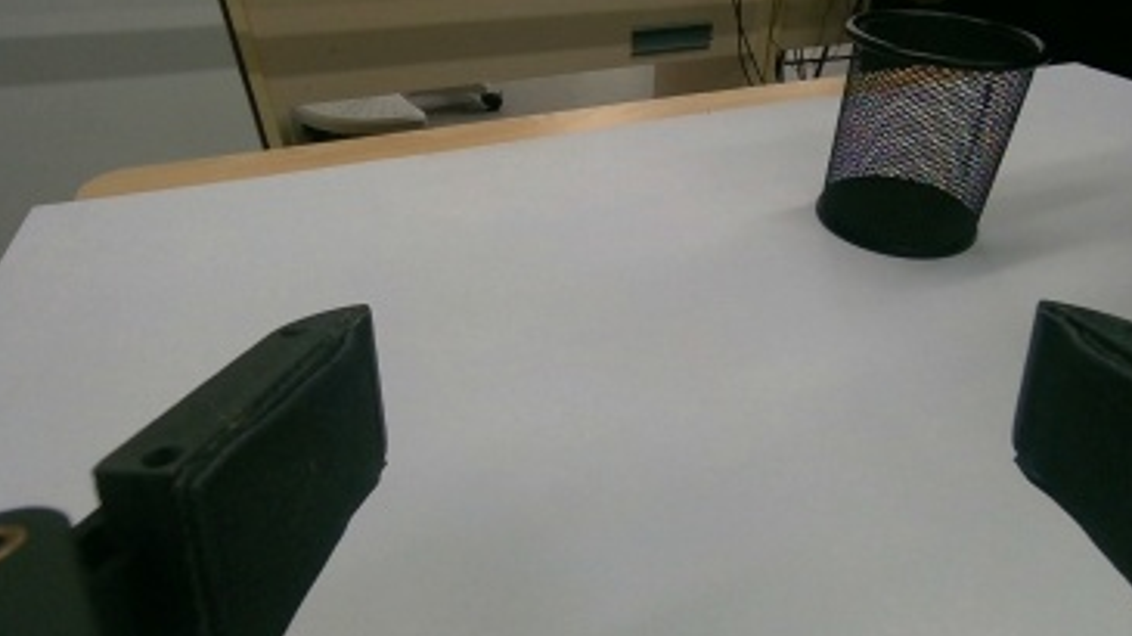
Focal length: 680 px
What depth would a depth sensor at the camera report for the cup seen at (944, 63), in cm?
28.0
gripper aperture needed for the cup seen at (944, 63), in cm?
7.5
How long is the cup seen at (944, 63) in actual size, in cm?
12.3
